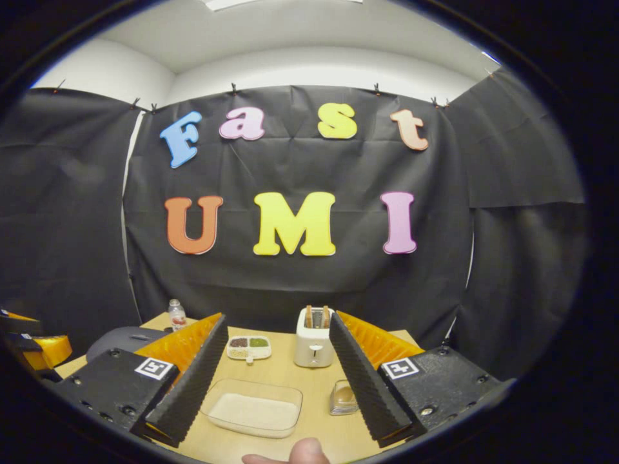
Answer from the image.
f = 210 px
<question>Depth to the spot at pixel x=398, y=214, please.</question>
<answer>The camera is 92.2 cm from the spot at pixel x=398, y=214.</answer>
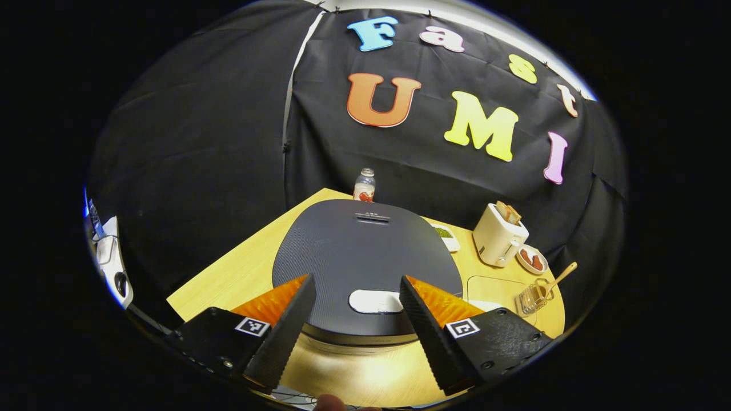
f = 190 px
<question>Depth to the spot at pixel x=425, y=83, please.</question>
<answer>The camera is 56.8 cm from the spot at pixel x=425, y=83.</answer>
